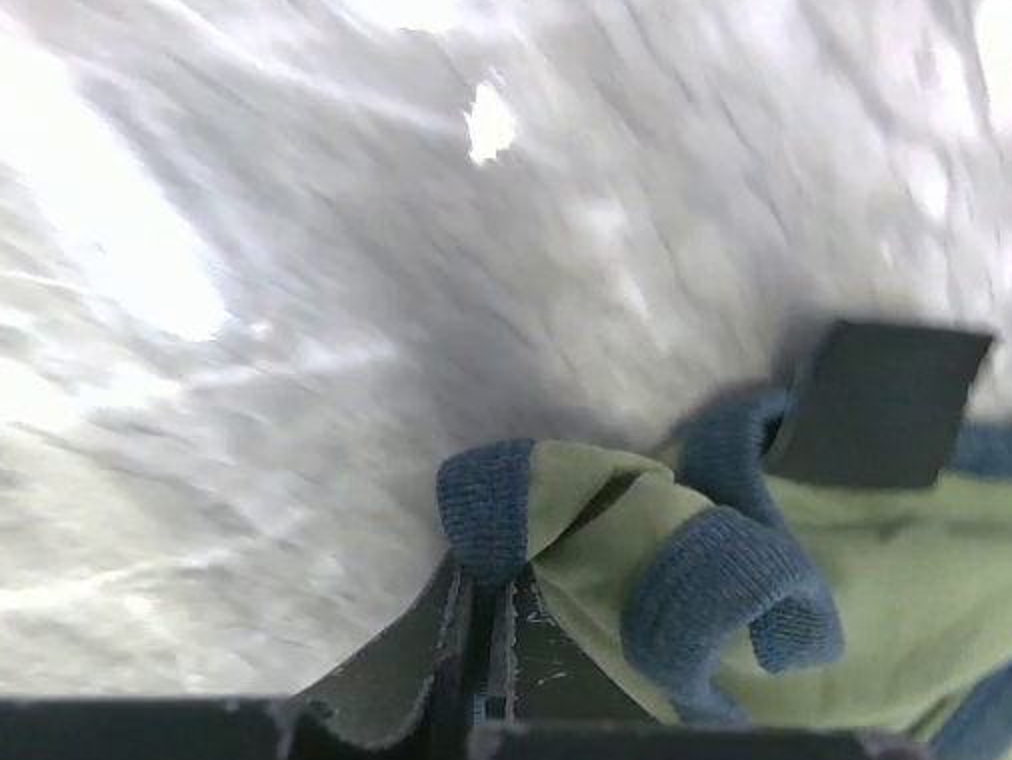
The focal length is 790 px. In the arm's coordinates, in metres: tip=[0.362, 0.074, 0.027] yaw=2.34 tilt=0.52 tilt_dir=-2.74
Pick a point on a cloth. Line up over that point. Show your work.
Cloth: pixel (979, 615)
Going straight down, the gripper lands at: (482, 530)
Gap right in the image ≈ 0.104 m
Gap up in the image ≈ -0.017 m
Image right, in the arm's axes = (cos(yaw), sin(yaw)) = (cos(2.34), sin(2.34)) = (-0.696, 0.718)
Image up, in the arm's axes = (-sin(yaw), cos(yaw)) = (-0.718, -0.696)
Move = gap right × image right + gap up × image up = 0.104 × (-0.696, 0.718) + (-0.017) × (-0.718, -0.696) = (-0.060, 0.087) m
Target = tip + move = (0.362, 0.074) + (-0.060, 0.087) = (0.302, 0.161) m
Length of the move = √((-0.060)² + 0.087²) = 0.106 m
Lined up already (within 0.02 m)? 0.106 ≥ 0.02, so no
